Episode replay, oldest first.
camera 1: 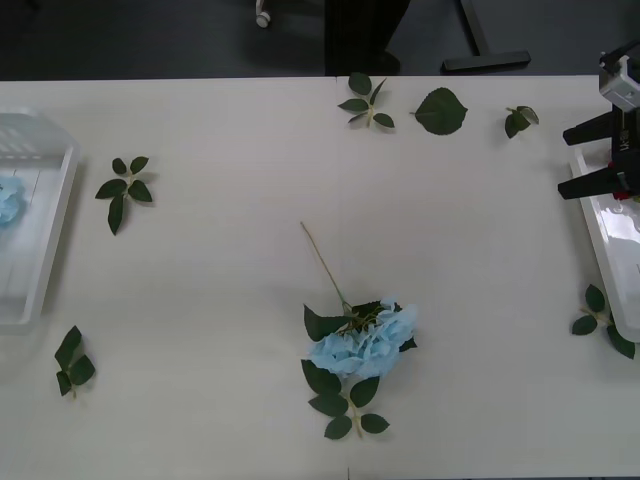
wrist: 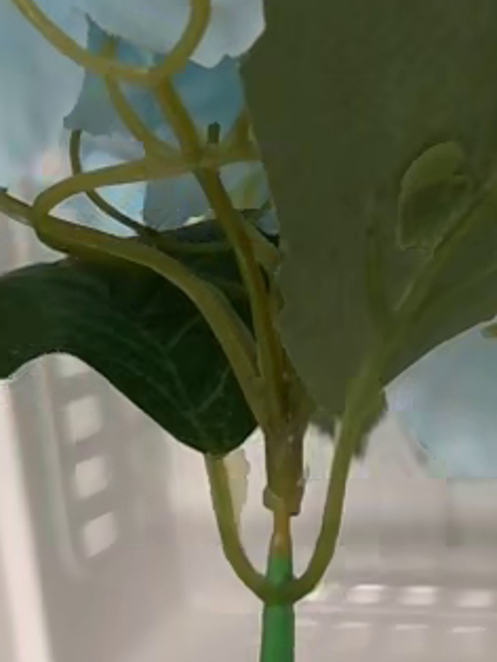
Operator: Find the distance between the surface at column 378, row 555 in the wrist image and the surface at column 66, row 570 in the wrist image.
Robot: about 13.9 cm
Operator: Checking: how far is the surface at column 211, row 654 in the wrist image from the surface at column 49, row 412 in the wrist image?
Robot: about 12.9 cm
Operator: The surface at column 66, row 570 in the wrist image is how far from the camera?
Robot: about 31.9 cm
